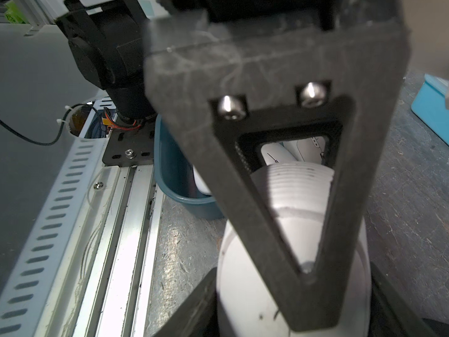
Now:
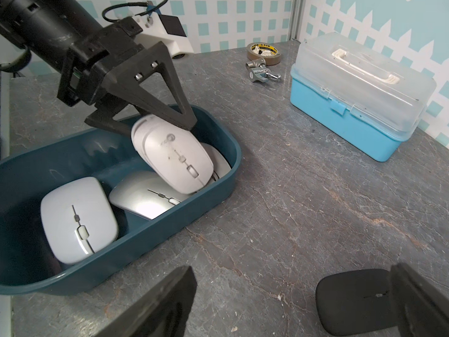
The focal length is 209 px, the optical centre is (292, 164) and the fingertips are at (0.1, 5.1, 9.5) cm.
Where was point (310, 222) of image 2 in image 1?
[413, 248]
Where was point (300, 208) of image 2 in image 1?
[404, 227]
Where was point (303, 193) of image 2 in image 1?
[410, 211]
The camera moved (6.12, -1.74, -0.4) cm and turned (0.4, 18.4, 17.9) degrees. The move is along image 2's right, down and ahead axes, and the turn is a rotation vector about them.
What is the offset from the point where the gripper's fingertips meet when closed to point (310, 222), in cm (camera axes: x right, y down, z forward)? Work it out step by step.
In image 1: (413, 248)
Lens distortion: small
With the camera's turn undone = (413, 248) rotated by (-0.4, -18.4, -17.9) degrees = (353, 212)
Parallax in x = 353 - 310 = 43 px
Pixels from centre = 353 - 292 = 61 px
Depth = (focal length * move right - pixels from centre * move ahead) / parallax = (209 * 6.12 - 61 * (-0.4)) / 43 = (1279.08 - (-24.4)) / 43 = 1303.48 / 43 = 30.3 cm
Right of the camera: about 2.7 cm
Down from the camera: about 7.9 cm
From the fingertips = (right, down, depth) - fingertips = (2.7, 7.9, 30.3) - (0.1, 5.1, 9.5) = (2.6, 2.8, 20.8) cm
If I closed now, would that point be between the fingertips? no
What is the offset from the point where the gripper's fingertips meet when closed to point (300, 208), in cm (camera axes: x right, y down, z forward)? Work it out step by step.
In image 1: (404, 227)
Lens distortion: small
With the camera's turn undone = (404, 227) rotated by (-0.4, -18.4, -17.9) degrees = (341, 198)
Parallax in x = 341 - 300 = 41 px
Pixels from centre = 341 - 292 = 49 px
Depth = (focal length * move right - pixels from centre * move ahead) / parallax = (209 * 6.12 - 49 * (-0.4)) / 41 = (1279.08 - (-19.6)) / 41 = 1298.68 / 41 = 31.7 cm
Right of the camera: about 1.3 cm
Down from the camera: about 6.3 cm
From the fingertips = (right, down, depth) - fingertips = (1.3, 6.3, 31.7) - (0.1, 5.1, 9.5) = (1.2, 1.2, 22.2) cm
If I closed now, would that point be between the fingertips? no
